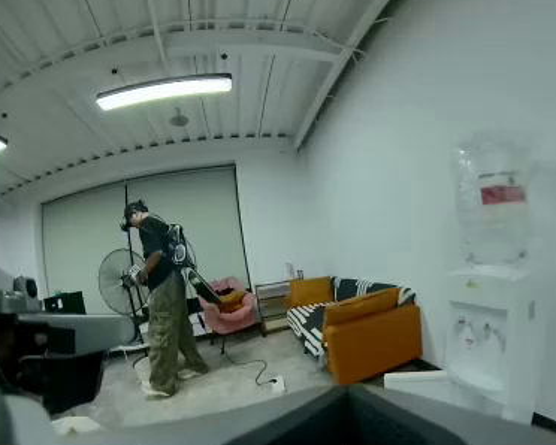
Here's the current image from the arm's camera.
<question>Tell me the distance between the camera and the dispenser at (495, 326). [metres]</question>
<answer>Approx. 0.43m</answer>
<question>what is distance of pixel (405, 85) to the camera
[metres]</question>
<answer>Approx. 1.29m</answer>
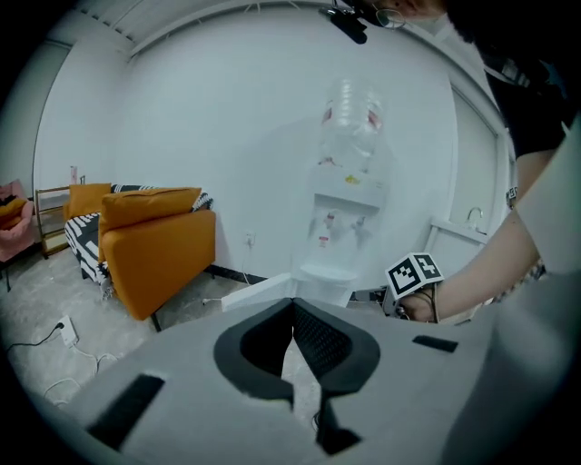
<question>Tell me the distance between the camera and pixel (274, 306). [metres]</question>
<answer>Approx. 0.09m</answer>
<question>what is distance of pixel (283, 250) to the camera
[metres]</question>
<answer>Approx. 0.90m</answer>
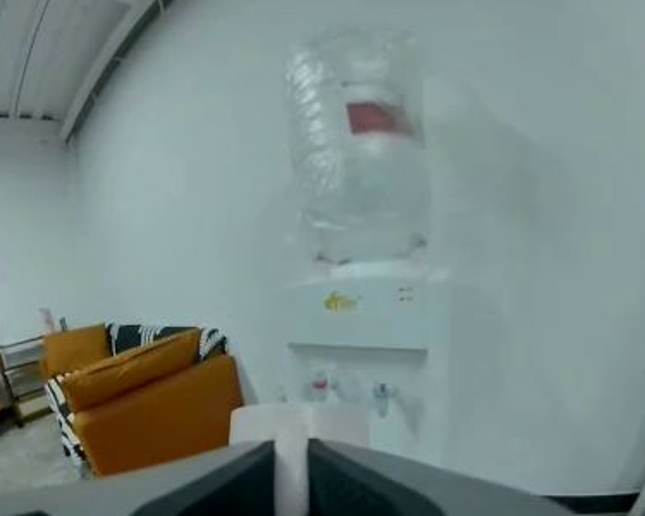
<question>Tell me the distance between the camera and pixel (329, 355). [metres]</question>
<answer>Approx. 0.42m</answer>
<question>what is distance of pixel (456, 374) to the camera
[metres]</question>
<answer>Approx. 0.64m</answer>
